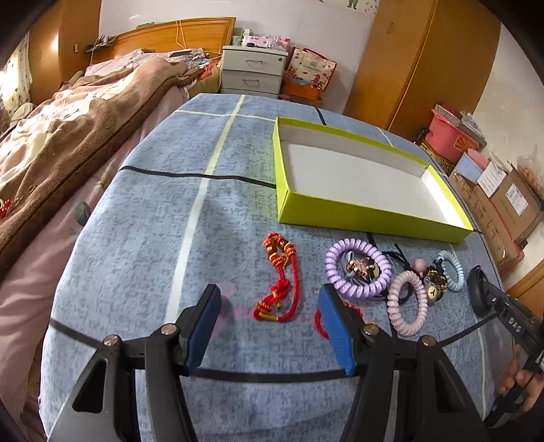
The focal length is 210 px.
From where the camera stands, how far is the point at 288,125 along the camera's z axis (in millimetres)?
240

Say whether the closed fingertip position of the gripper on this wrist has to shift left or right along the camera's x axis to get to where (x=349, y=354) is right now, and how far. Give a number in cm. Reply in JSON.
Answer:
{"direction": "right", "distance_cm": 3.1}

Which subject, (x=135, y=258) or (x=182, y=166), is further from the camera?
(x=182, y=166)

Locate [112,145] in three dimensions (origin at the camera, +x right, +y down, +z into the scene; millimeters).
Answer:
(-371, -212, 360)

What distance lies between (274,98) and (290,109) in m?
1.045

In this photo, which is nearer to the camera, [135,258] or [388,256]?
[135,258]

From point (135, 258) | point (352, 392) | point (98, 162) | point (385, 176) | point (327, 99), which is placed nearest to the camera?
point (352, 392)

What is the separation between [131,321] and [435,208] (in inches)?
14.92

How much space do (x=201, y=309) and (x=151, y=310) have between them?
0.154 ft

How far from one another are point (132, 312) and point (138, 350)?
0.171 feet

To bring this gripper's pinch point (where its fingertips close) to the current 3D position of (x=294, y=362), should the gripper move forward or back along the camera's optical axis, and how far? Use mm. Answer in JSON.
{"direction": "back", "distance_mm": 24}

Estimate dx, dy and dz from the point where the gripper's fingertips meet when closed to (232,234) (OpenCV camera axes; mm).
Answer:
(-27, -35, 25)

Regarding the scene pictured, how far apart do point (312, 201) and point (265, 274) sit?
62mm

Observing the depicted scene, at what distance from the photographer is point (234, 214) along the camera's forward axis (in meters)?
0.166

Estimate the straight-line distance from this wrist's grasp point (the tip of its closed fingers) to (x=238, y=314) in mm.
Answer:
25

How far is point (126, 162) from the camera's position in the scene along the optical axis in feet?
0.590

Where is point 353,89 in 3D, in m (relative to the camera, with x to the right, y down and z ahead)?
(0.699, -1.193, 1.322)

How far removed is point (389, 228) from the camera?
0.573 feet

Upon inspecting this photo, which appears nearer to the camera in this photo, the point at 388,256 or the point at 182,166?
the point at 388,256

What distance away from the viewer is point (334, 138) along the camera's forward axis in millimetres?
253

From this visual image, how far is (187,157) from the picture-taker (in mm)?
203

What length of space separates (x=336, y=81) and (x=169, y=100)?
4.821 ft

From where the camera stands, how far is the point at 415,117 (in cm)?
80.1

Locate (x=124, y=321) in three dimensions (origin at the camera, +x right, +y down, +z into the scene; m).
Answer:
(-0.090, 0.054, 0.099)

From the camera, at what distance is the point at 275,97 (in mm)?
1153

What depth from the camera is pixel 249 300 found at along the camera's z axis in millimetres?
127

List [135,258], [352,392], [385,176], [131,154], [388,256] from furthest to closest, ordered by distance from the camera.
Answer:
[385,176] > [131,154] > [388,256] > [135,258] > [352,392]
